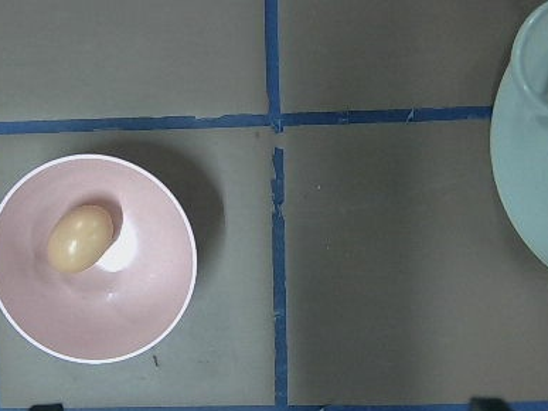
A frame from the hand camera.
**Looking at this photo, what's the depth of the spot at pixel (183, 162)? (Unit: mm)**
514 mm

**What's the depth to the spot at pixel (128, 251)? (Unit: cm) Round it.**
51 cm

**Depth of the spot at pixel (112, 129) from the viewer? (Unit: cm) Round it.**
51 cm

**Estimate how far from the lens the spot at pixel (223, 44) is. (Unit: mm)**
503 mm

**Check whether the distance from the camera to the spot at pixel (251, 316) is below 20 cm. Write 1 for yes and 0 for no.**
0

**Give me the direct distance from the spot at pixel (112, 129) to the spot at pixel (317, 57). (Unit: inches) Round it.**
7 in

